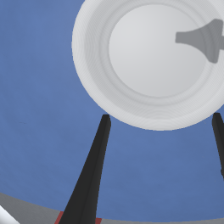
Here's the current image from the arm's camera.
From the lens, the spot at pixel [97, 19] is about 20 cm away.
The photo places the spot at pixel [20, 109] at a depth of 35 cm.
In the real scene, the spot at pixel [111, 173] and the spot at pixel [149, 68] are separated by 21 cm, point to point.
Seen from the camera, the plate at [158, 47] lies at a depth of 20 cm.
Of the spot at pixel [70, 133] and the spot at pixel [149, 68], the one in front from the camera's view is the spot at pixel [149, 68].
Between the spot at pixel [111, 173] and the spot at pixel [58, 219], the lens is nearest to the spot at pixel [111, 173].
